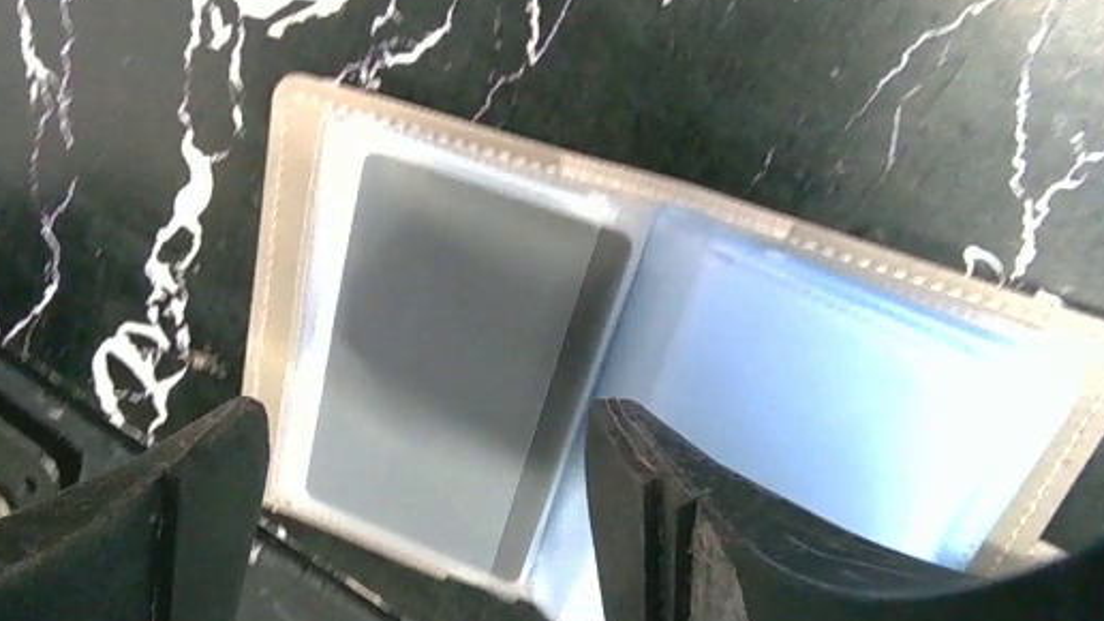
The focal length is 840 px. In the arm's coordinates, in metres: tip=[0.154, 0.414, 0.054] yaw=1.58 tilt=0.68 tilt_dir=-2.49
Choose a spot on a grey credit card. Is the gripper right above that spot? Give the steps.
Grey credit card: pixel (450, 365)
Going straight down, the gripper lands at: (480, 364)
Gap right in the picture ≈ -0.006 m
Gap up in the picture ≈ -0.001 m
Picture right, in the arm's axes = (cos(yaw), sin(yaw)) = (cos(1.58), sin(1.58)) = (-0.009, 1.000)
Picture up, in the arm's axes = (-sin(yaw), cos(yaw)) = (-1.000, -0.009)
Move = gap right × picture right + gap up × picture up = -0.006 × (-0.009, 1.000) + (-0.001) × (-1.000, -0.009) = (0.001, -0.006) m
New position = tip + move = (0.154, 0.414) + (0.001, -0.006) = (0.155, 0.408) m
Distance to move = √(0.001² + (-0.006)²) = 0.006 m
Lined up (within 0.02 m)? 0.006 < 0.02, so yes
